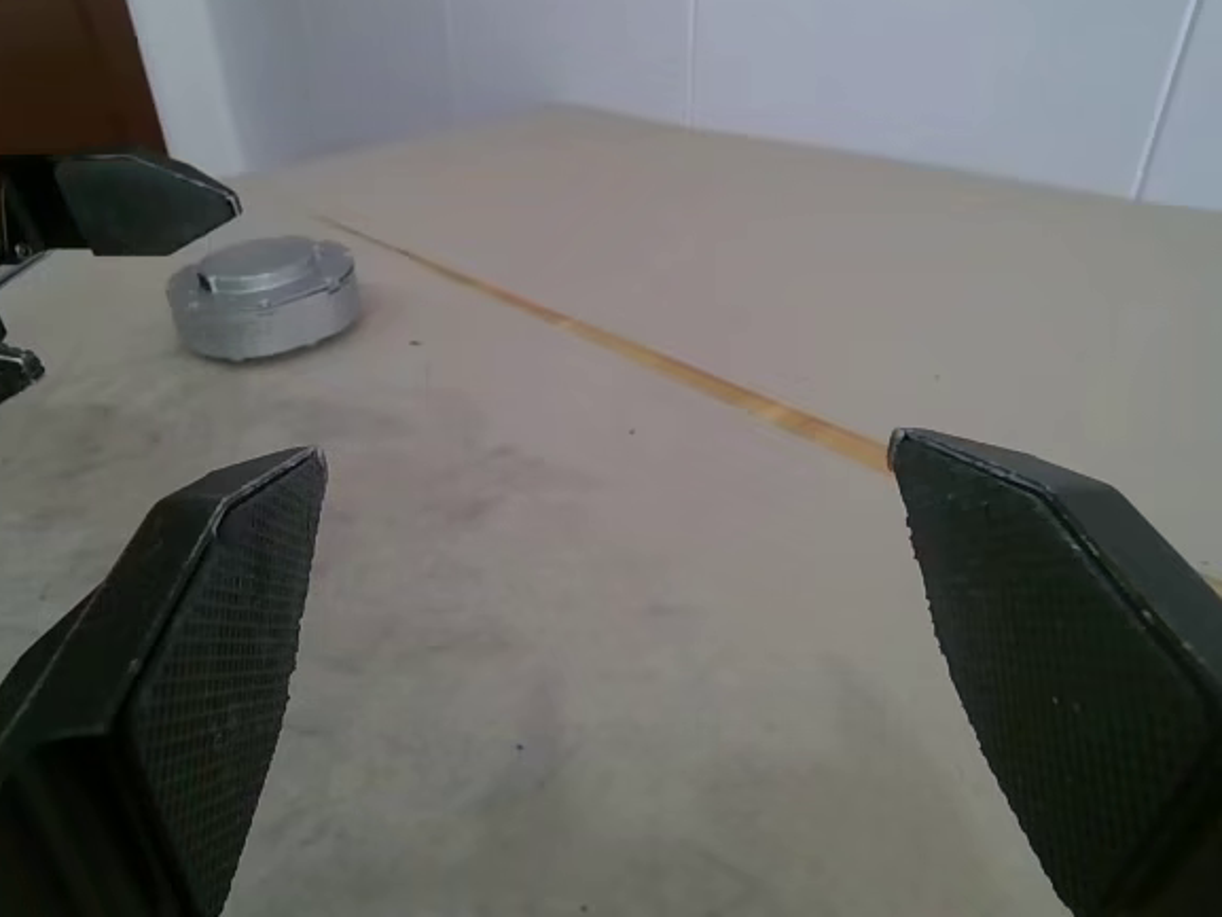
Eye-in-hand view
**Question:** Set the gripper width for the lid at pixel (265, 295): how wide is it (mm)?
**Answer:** I'd say 82 millimeters.

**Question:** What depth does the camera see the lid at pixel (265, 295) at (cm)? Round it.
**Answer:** The lid at pixel (265, 295) sits about 37 centimeters away.

